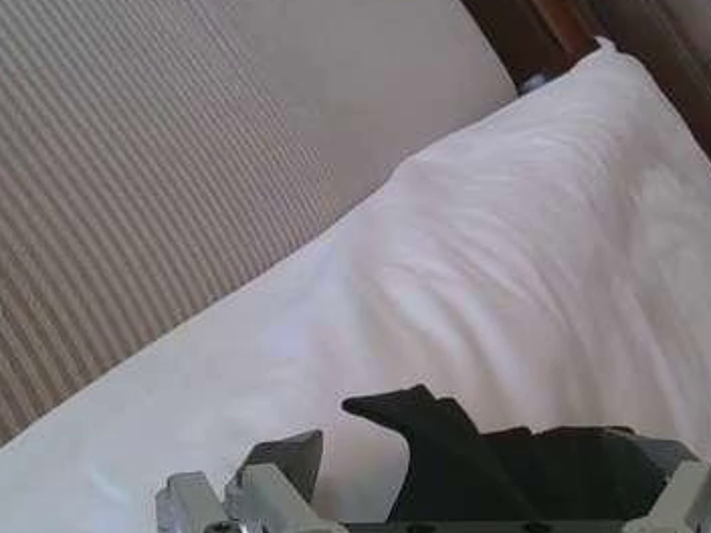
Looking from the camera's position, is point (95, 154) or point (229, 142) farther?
point (229, 142)

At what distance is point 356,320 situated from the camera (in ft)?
1.042

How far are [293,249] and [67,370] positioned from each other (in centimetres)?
22.6

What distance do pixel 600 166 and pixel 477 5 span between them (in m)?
2.286

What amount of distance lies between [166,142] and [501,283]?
0.836 feet

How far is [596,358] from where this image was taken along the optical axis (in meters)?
0.416

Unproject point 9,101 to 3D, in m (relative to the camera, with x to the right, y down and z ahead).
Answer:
(-0.184, -0.088, 0.442)

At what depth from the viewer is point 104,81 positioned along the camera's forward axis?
51.3 centimetres

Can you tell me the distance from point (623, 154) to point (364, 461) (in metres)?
0.690

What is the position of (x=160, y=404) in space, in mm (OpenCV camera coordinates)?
(-63, 46, 267)

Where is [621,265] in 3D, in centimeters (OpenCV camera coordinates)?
(18.8, -0.1, 55.0)

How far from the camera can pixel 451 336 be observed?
328 millimetres

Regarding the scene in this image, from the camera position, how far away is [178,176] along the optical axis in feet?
1.706

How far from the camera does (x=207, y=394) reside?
10.55 inches

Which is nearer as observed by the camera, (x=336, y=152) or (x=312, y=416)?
(x=312, y=416)

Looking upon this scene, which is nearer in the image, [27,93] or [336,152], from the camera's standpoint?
[27,93]

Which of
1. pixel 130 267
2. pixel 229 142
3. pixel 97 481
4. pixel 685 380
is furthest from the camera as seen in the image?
pixel 229 142

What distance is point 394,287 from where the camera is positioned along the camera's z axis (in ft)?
1.184

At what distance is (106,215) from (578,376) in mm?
269

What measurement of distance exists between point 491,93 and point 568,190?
2.263ft

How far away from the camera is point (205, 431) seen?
0.779ft

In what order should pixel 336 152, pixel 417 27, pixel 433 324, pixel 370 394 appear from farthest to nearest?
pixel 417 27, pixel 336 152, pixel 433 324, pixel 370 394

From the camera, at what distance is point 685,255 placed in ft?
2.508
